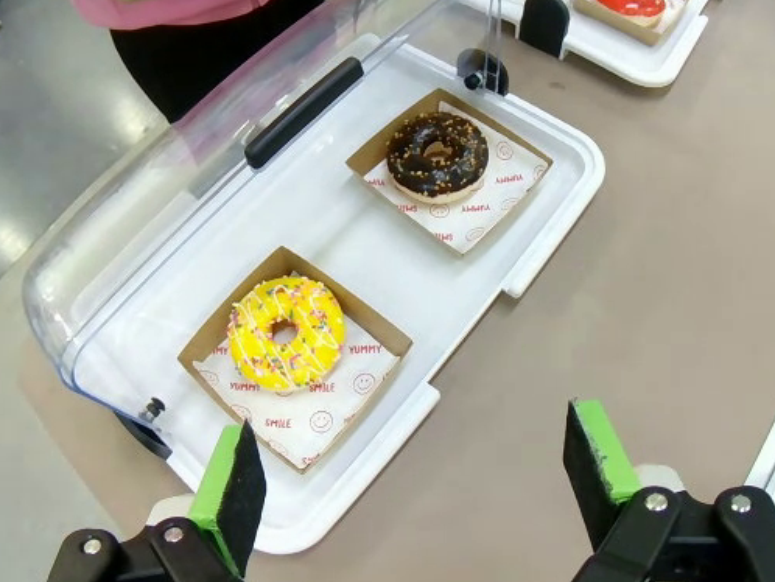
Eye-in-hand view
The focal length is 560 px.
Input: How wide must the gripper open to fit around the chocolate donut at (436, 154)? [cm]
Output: The chocolate donut at (436, 154) is roughly 9.1 centimetres across.
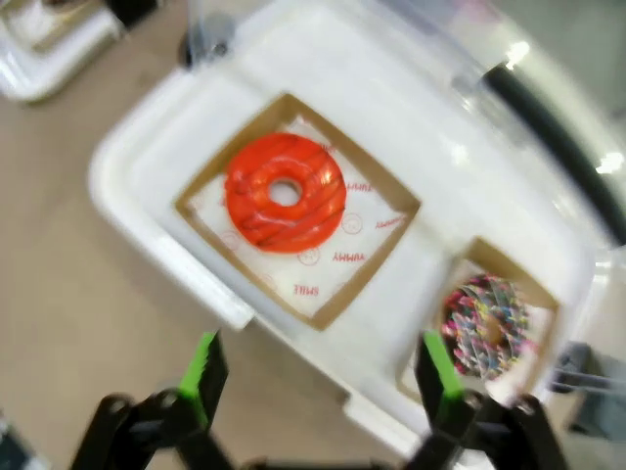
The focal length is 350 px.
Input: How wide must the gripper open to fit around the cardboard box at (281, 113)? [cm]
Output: The cardboard box at (281, 113) is roughly 14.5 centimetres across.
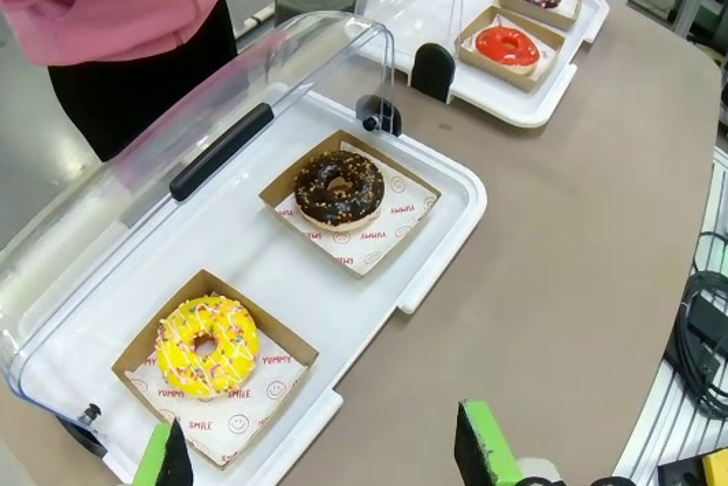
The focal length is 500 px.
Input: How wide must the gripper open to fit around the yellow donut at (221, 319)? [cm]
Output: The yellow donut at (221, 319) is roughly 9.1 centimetres across.
